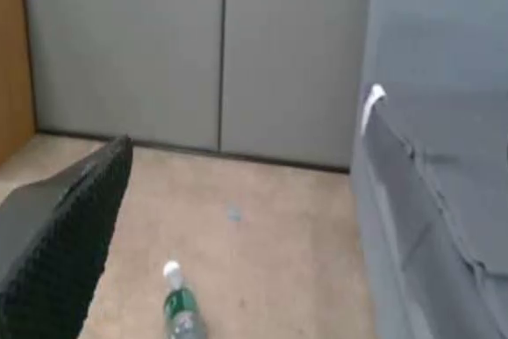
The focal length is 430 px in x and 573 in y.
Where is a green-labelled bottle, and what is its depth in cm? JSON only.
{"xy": [182, 312], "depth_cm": 74.2}
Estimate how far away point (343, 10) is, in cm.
117.9
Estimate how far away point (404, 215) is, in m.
0.621
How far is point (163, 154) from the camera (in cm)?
128.0
